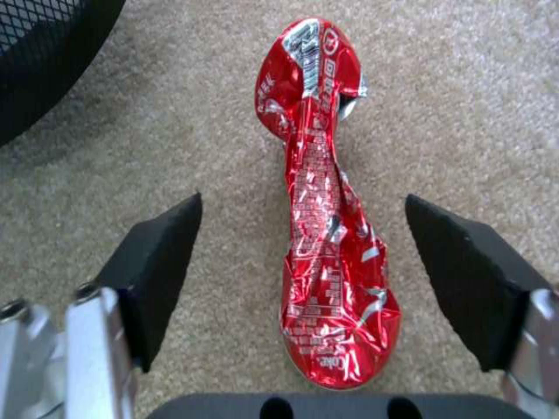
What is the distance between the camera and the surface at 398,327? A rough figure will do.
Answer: Somewhere near 5 inches.
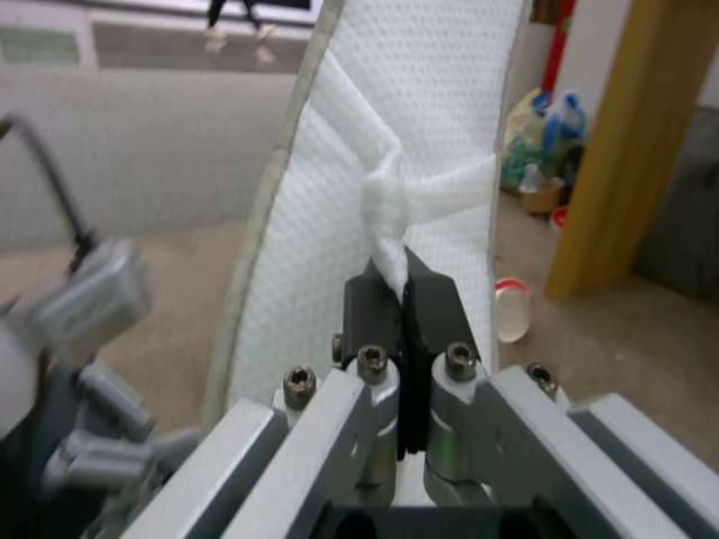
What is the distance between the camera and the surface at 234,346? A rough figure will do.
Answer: Somewhere near 6 inches.
